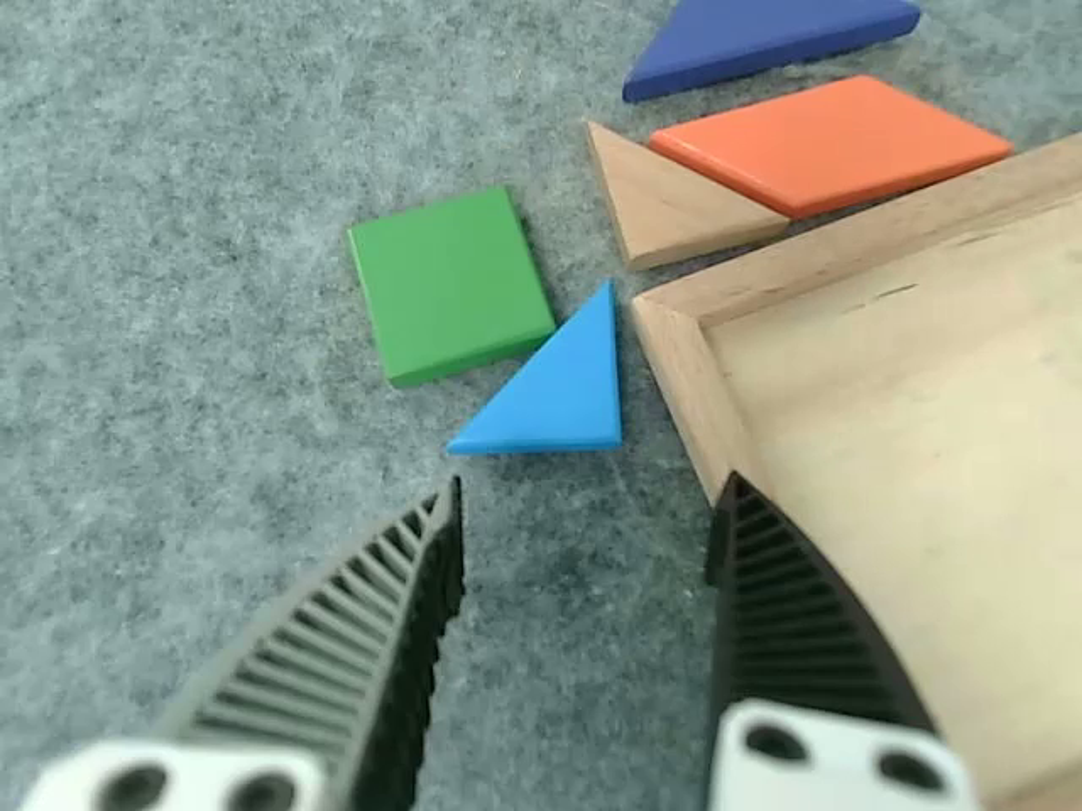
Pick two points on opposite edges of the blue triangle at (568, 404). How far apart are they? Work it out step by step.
Physical span: about 2.1 cm
Opposite edges: (526, 363), (612, 446)
Span in the image = sqrt((612 - 526)^2 + (446 - 363)^2) = 120 px
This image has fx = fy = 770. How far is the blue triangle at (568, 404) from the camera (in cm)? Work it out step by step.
Distance from the camera = focal length * physical span / span in the image = 770 * 2.1 / 120 = 13.5 cm
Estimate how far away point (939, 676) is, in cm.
13.8
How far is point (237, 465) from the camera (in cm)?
13.8
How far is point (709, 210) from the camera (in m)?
0.152
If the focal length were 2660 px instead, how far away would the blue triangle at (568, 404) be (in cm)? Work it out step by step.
Distance from the camera = focal length * physical span / span in the image = 2660 * 2.1 / 120 = 46.5 cm
